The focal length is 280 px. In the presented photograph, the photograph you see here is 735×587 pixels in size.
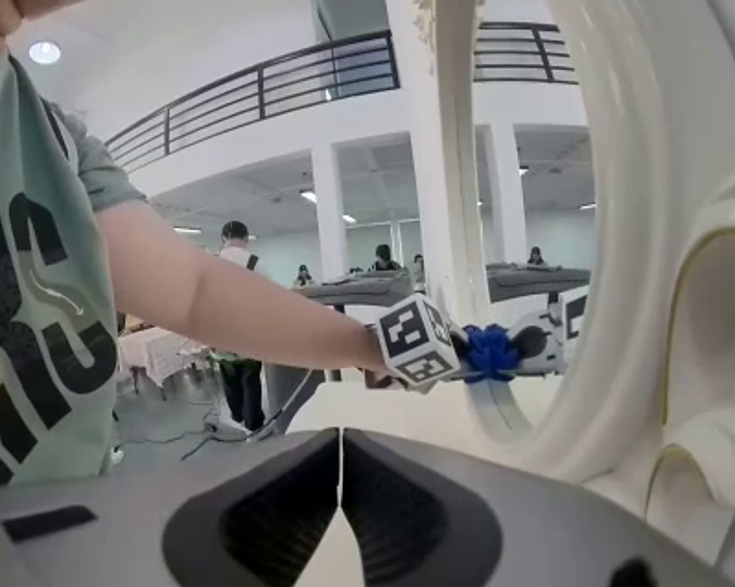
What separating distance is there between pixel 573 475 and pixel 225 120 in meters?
3.56

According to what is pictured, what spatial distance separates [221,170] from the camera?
2577mm

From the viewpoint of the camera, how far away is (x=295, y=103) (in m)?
2.45

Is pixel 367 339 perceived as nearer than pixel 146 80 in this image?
Yes

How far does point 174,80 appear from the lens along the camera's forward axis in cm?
249.5

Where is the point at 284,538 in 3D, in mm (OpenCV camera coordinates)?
(-24, 75, 66)

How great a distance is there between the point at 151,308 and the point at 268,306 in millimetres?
133

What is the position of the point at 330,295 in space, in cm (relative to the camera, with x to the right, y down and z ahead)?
(-14.8, 0.8, 111.2)

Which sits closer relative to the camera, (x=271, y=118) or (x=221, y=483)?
(x=221, y=483)

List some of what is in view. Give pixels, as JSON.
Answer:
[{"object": "blue cloth", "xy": [490, 350]}]

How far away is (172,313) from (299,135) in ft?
8.72

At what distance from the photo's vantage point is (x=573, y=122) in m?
2.08

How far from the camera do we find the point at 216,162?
2573 millimetres

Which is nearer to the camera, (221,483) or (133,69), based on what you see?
(221,483)

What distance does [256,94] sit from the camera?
2.46 metres

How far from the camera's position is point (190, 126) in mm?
2612

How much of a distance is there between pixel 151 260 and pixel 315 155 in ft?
8.24

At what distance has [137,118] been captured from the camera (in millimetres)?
2644
